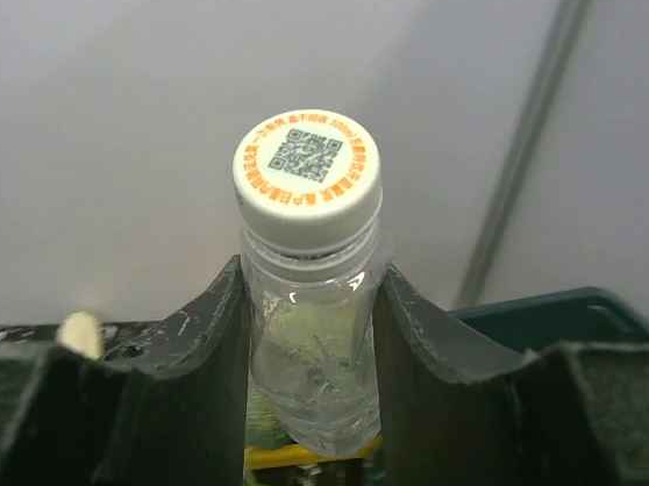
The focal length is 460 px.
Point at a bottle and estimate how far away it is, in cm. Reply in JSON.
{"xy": [315, 244], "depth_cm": 9.6}
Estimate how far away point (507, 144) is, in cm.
67.6
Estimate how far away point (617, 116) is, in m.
0.508
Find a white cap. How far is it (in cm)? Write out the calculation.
Location: (306, 166)
Edges: (235, 188), (379, 177)
Size in pixels = √((379 − 235)² + (188 − 177)²) = 144 px
Actual size ≈ 3.0 cm
Depth = focal length × actual size ÷ size in pixels = 460 × 3.0 ÷ 144 = 9.6 cm
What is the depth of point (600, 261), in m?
0.537
